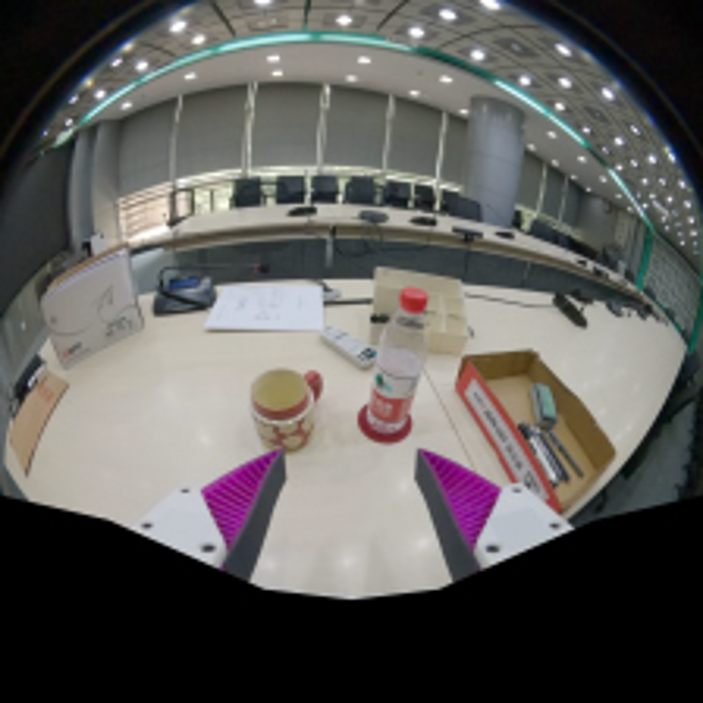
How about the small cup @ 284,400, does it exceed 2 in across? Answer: yes
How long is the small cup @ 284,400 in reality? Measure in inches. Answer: I'd guess 4.4 in.
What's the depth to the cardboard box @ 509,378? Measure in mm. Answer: About 551 mm from the camera.
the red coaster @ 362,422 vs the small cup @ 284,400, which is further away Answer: It's the red coaster.
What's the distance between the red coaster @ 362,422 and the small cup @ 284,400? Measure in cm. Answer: Straight line: 14.9 cm.
